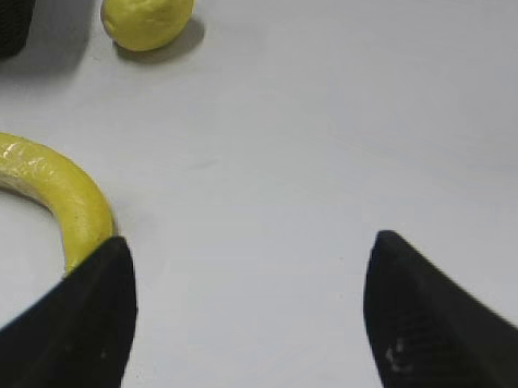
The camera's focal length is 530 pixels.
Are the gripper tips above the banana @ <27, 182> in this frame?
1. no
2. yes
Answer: 1.
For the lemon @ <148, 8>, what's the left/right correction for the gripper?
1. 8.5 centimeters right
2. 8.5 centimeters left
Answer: 2.
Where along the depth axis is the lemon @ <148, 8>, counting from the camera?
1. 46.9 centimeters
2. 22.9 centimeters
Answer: 1.
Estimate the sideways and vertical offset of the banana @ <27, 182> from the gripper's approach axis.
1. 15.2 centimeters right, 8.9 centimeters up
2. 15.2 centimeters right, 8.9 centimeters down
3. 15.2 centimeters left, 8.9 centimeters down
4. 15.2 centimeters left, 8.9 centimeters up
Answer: 3.
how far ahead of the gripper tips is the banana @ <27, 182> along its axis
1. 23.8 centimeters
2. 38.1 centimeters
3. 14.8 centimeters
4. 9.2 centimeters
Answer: 1.
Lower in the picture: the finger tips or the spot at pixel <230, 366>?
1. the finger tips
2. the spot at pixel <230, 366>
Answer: 2.
